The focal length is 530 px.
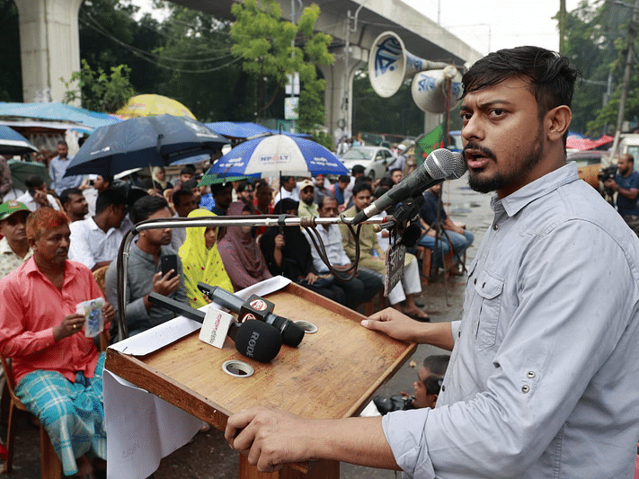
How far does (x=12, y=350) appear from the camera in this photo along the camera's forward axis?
296 cm

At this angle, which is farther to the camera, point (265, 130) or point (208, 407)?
point (265, 130)

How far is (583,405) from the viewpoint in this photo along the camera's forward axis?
46.1 inches

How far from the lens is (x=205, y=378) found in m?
1.54

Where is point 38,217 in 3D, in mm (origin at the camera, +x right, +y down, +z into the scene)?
(-1710, -137, 3212)

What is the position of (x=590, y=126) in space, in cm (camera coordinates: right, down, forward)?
(1922, -802, 3758)

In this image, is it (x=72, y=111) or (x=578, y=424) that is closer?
(x=578, y=424)

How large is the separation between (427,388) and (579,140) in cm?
2234

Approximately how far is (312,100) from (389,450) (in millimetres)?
22285

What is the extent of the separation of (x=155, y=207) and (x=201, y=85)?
32.5 metres

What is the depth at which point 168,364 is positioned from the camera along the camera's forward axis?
1.59 meters

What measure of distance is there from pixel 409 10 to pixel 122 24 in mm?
16711

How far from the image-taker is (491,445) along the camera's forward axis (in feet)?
3.51

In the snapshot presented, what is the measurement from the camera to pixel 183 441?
1.99 meters

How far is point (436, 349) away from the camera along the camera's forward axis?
5634mm

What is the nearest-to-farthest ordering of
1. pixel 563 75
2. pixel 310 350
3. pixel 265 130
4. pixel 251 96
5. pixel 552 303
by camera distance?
pixel 552 303
pixel 563 75
pixel 310 350
pixel 265 130
pixel 251 96

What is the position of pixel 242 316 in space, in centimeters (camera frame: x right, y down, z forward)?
(-27, 27, 183)

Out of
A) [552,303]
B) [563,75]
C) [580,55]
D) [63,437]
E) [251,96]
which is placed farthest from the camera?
[580,55]

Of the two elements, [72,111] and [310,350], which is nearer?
[310,350]

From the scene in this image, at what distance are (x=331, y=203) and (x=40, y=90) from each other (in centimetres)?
1332

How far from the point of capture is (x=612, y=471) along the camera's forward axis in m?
1.18

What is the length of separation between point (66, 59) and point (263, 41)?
6754mm

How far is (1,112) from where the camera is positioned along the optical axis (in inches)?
414
